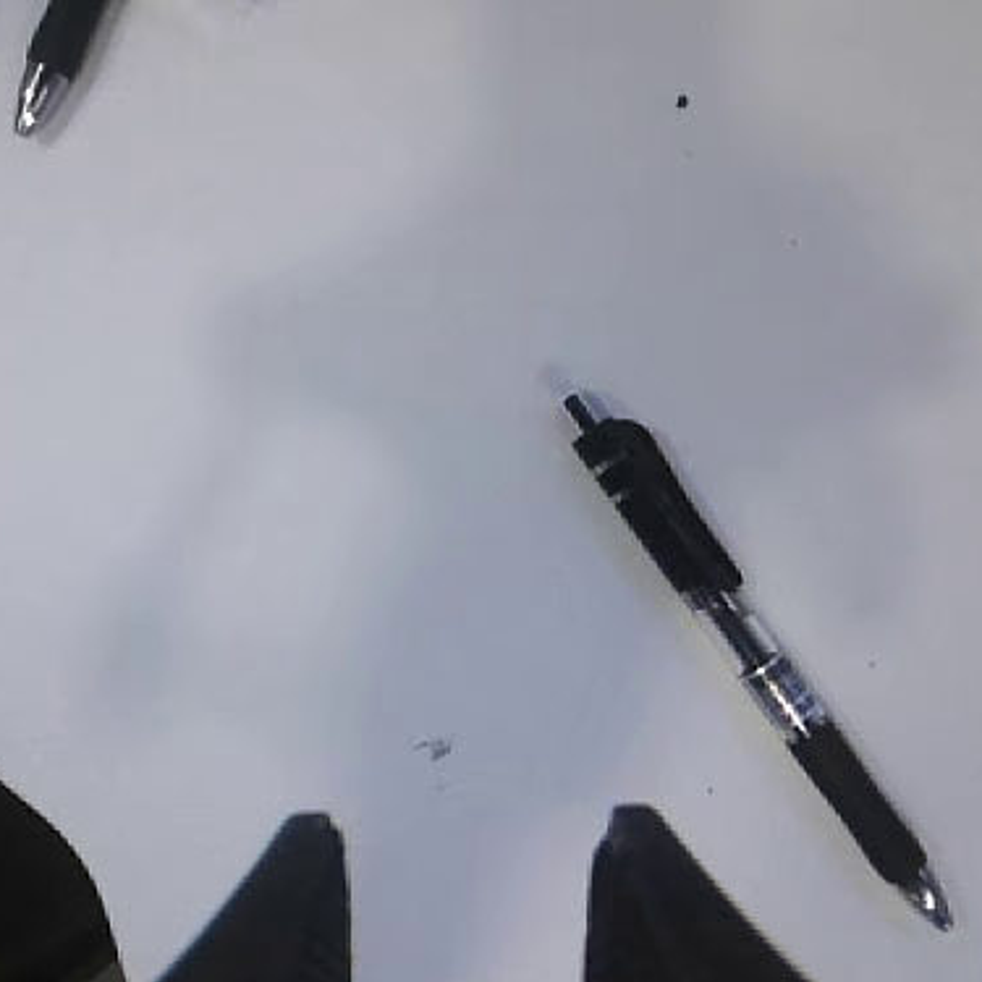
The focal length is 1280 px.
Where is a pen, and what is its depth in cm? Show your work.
Pixel: (619, 451)
Edge pixels: (596, 416), (935, 926)
Apparent span = sqrt((935 - 596)**2 + (926 - 416)**2) = 612 px
Real span ~ 13.8 cm
Distance from the camera = focal length * real span / apparent span = 1280 * 13.8 / 612 = 28.9 cm
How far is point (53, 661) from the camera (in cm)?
30.4
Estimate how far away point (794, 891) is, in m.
0.298
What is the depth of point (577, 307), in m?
0.299
